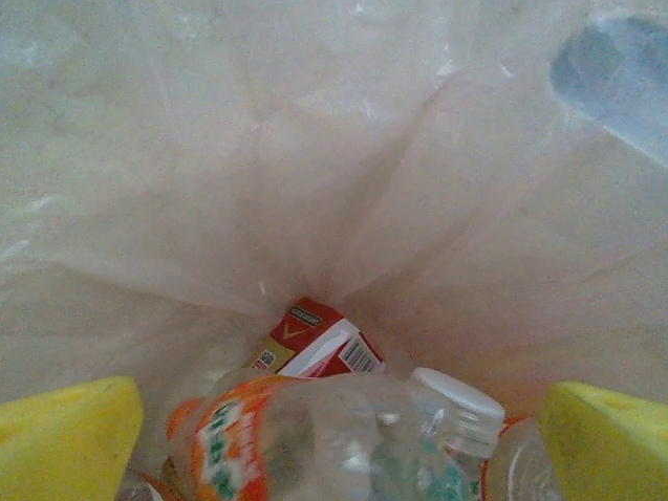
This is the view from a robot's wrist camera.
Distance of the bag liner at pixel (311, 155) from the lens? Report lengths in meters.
0.144 m
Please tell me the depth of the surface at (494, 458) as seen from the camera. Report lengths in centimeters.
15.9 cm
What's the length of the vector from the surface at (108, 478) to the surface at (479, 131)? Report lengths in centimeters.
13.3 cm
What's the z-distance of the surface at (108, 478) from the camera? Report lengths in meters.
0.083 m
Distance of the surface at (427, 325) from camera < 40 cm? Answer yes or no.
yes
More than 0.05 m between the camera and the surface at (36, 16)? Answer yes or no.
yes
